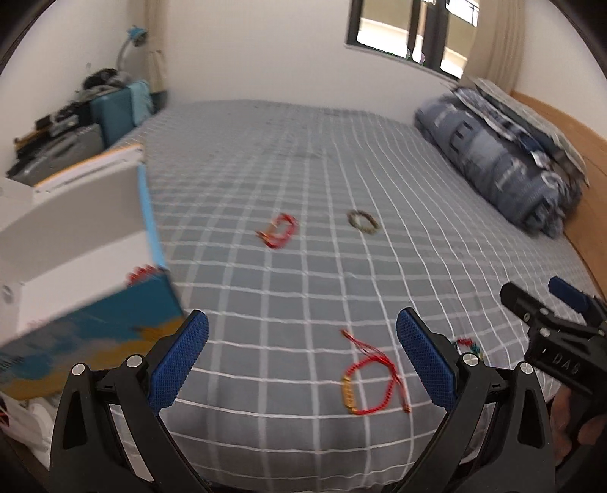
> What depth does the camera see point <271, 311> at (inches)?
Roughly 10.2 in.
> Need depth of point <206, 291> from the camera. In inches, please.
It's roughly 10.4 in from the lens.
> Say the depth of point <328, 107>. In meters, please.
1.067 m or so.
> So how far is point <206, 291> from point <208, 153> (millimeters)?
Close to 513 mm.
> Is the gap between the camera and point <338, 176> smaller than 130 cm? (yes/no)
yes
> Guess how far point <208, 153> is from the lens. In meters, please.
0.616 m or so.
